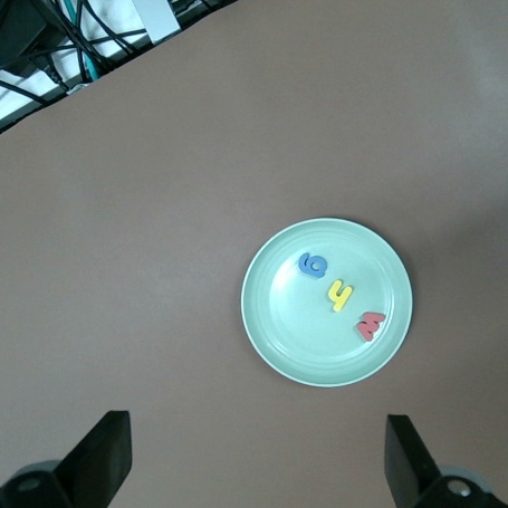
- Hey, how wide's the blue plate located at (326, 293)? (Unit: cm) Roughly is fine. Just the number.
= 20
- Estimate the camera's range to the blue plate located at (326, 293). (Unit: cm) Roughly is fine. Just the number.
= 52
